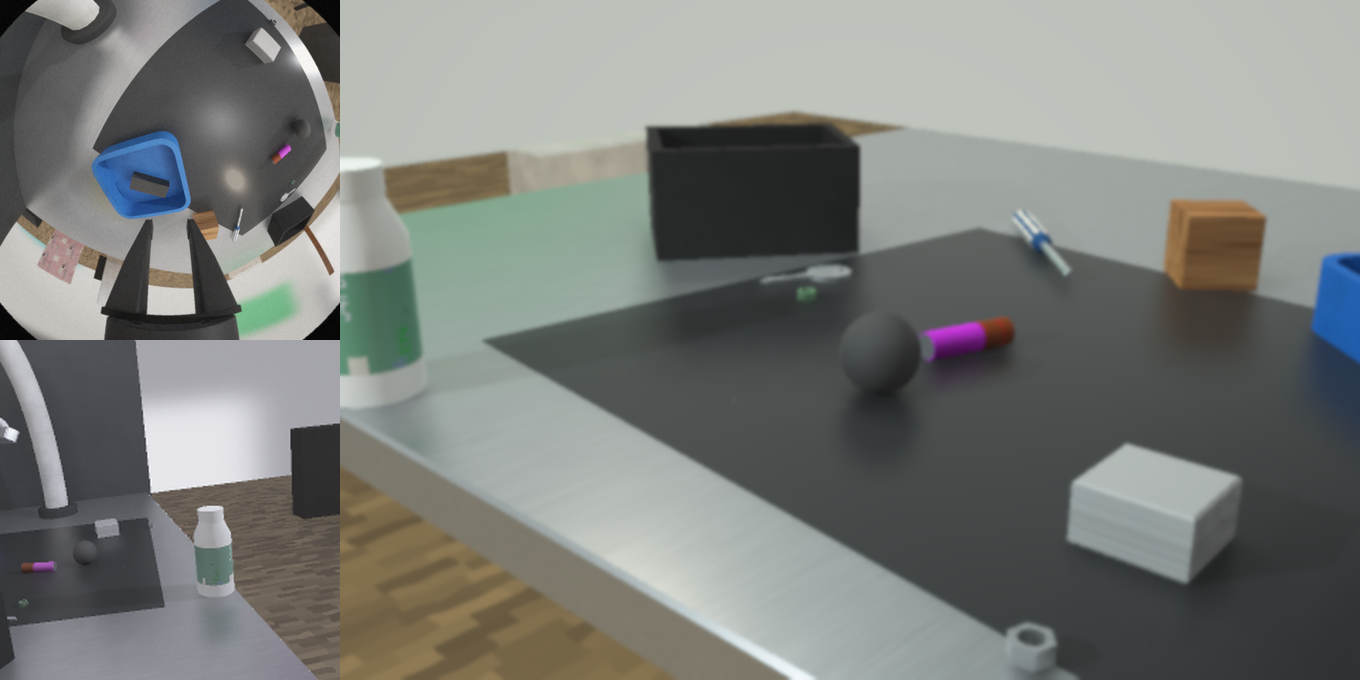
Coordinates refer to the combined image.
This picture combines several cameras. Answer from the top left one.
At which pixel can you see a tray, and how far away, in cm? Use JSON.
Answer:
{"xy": [147, 164], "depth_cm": 20.5}

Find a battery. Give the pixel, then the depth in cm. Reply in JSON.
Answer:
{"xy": [280, 154], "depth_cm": 18.9}

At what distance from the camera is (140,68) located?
0.138 metres

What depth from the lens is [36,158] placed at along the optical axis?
0.194 meters

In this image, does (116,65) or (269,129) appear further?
(269,129)

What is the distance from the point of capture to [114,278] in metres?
0.822

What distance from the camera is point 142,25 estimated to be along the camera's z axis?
0.102 metres

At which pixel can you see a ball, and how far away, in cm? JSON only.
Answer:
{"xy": [301, 129], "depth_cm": 14.6}

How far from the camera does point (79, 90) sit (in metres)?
0.144

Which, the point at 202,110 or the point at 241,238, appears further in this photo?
the point at 241,238

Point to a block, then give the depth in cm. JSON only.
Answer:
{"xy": [149, 184], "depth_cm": 20.3}

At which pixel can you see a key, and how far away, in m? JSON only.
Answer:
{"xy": [286, 196], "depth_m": 0.257}

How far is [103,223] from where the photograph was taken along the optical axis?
28.6 centimetres

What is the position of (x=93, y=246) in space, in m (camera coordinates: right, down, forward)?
(-0.263, 0.263, 0.359)

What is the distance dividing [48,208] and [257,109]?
552 millimetres

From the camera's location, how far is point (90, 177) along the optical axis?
0.719ft

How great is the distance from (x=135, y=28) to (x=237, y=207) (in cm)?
37.5

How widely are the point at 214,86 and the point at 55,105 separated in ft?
0.839

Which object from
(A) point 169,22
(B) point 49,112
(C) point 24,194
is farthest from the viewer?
(C) point 24,194

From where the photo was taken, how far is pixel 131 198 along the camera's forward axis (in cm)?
24.0

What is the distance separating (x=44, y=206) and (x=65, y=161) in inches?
9.24

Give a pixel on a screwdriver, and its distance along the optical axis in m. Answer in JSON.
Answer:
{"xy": [237, 227], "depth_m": 0.291}

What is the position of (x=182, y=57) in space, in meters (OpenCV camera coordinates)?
(0.016, -0.146, 0.132)
